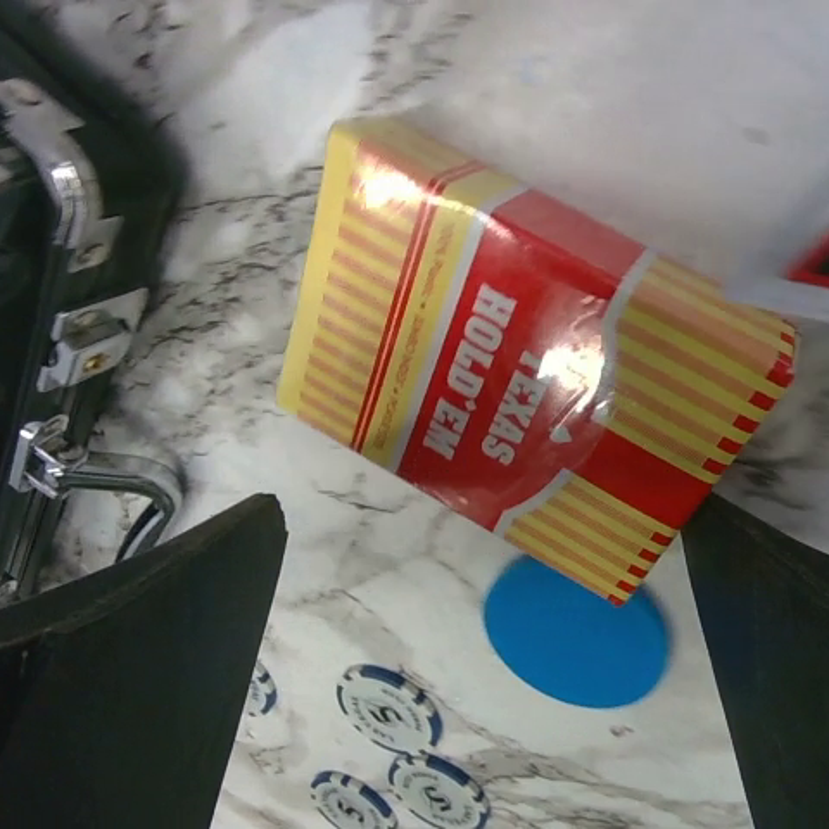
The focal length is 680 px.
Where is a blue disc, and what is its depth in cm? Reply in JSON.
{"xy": [586, 651], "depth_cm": 18.0}
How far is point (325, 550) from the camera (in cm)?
20.8
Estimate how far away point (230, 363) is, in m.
0.19
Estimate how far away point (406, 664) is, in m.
0.22
